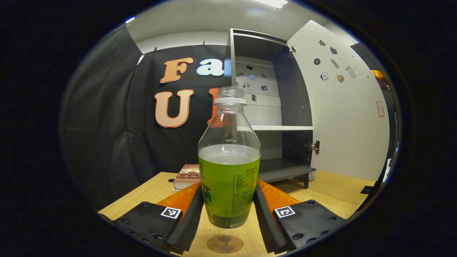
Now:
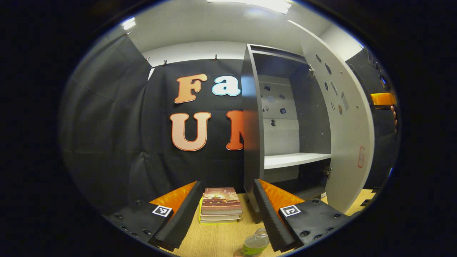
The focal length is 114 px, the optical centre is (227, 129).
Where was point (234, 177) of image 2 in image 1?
hidden
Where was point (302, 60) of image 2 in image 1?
moved
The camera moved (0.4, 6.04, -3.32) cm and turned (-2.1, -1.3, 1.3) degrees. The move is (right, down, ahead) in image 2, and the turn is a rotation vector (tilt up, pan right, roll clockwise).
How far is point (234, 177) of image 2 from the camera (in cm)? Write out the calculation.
In image 1: hidden, so can't triangulate
Depth by eye ≈ 57.0 cm
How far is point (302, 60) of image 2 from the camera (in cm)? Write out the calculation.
In image 1: it moved, so can't triangulate
Depth by eye ≈ 27.4 cm
